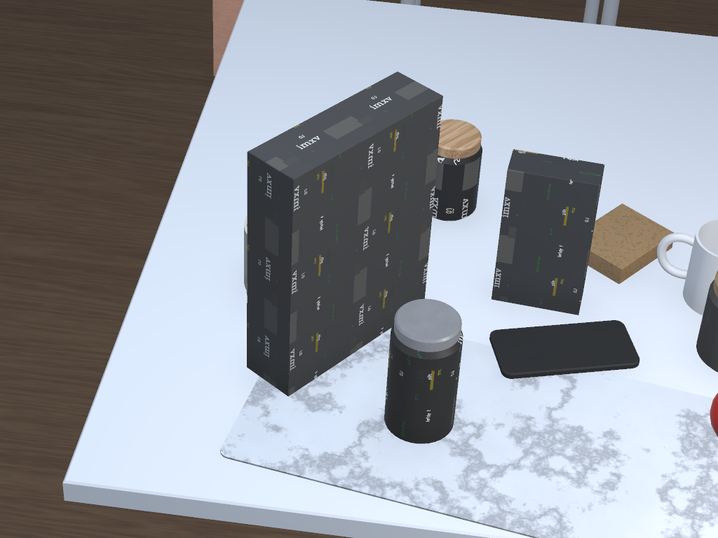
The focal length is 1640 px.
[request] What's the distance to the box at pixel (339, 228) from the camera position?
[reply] 1.58 meters.
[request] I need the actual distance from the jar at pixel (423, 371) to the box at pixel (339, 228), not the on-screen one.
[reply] 0.16 meters.
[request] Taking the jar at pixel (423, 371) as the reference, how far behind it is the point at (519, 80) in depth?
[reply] 0.60 meters.
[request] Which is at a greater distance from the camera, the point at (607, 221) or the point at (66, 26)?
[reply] The point at (66, 26).
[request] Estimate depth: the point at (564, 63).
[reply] 2.18 meters.
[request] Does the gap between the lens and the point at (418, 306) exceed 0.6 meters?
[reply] Yes.
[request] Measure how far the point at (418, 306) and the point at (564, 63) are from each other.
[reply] 0.72 meters.
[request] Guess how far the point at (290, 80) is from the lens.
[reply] 2.11 meters.
